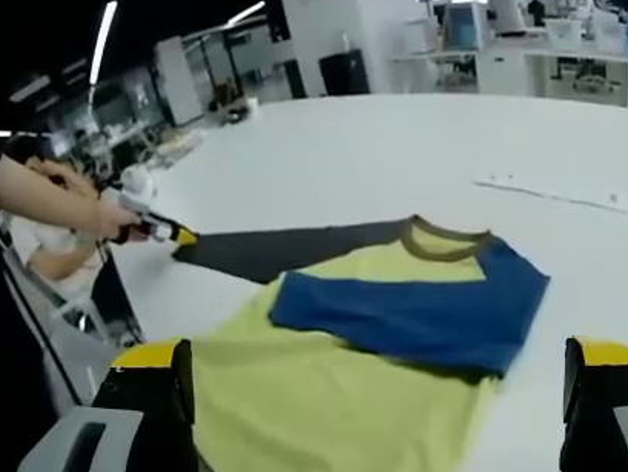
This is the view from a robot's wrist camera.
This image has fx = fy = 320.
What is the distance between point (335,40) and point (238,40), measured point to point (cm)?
348.2
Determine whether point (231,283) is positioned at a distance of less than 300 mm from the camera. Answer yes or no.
No.
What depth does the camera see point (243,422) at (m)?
0.302
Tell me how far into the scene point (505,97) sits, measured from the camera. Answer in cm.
86.9
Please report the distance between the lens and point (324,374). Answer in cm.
32.4
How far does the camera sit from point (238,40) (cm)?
523.4
